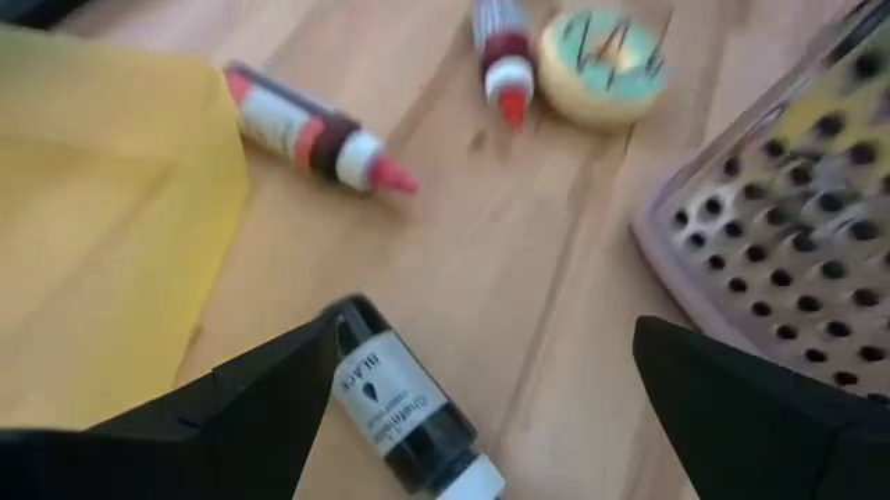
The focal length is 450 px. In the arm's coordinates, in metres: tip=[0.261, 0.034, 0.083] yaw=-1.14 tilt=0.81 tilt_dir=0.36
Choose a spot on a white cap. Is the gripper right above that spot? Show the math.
White cap: at (477, 477)
Going straight down, the gripper lands at: (455, 398)
Offset right in the image: about 0.005 m
Offset up in the image: about -0.032 m
Image right, in the arm's axes = (cos(yaw), sin(yaw)) = (cos(-1.14), sin(-1.14)) = (0.418, -0.909)
Image up, in the arm's axes = (-sin(yaw), cos(yaw)) = (0.909, 0.418)
Move = offset right * image right + offset up * image up = 0.005 * (0.418, -0.909) + (-0.032) * (0.909, 0.418) = (-0.027, -0.018) m
Goal = tip + move = (0.261, 0.034) + (-0.027, -0.018) = (0.234, 0.016) m
Distance to move = sqrt((-0.027)^2 + (-0.018)^2) = 0.032 m
Lined up (within 0.02 m)? 0.032 >= 0.02, so no
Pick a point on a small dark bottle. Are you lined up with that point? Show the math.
Small dark bottle: at (415, 425)
Going straight down, the gripper lands at: (455, 398)
Offset right in the image: about -0.018 m
Offset up in the image: about -0.015 m
Image right, in the arm's axes = (cos(yaw), sin(yaw)) = (cos(-1.14), sin(-1.14)) = (0.418, -0.909)
Image up, in the arm's axes = (-sin(yaw), cos(yaw)) = (0.909, 0.418)
Move = offset right * image right + offset up * image up = -0.018 * (0.418, -0.909) + (-0.015) * (0.909, 0.418) = (-0.021, 0.010) m
Goal = tip + move = (0.261, 0.034) + (-0.021, 0.010) = (0.240, 0.044) m
Distance to move = sqrt((-0.021)^2 + 0.010^2) = 0.023 m
Lined up (within 0.02 m)? 0.023 >= 0.02, so no
